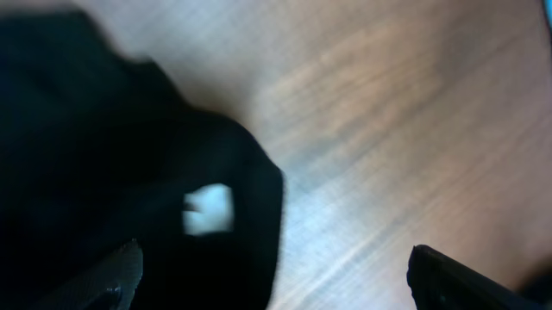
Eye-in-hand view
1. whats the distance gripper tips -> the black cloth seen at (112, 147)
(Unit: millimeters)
137mm
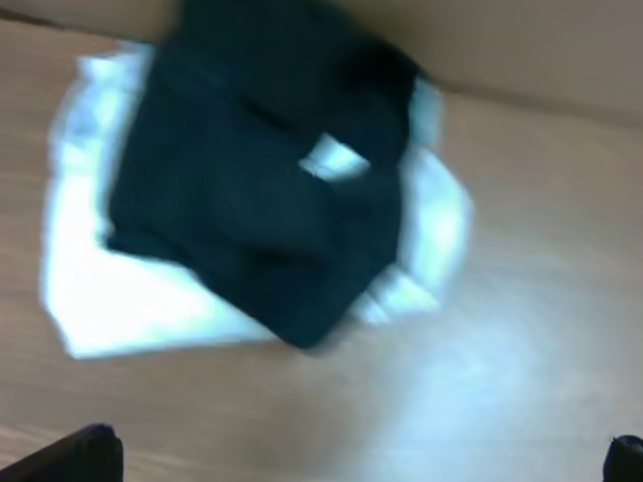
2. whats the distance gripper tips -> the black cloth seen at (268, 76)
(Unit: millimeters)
285mm
